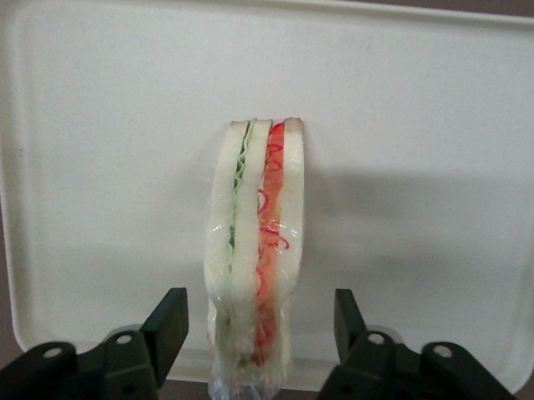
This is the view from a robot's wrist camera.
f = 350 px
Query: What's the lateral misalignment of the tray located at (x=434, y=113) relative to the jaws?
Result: 0.11 m right
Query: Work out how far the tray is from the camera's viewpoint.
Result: 0.22 m
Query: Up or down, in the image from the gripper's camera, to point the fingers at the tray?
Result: up
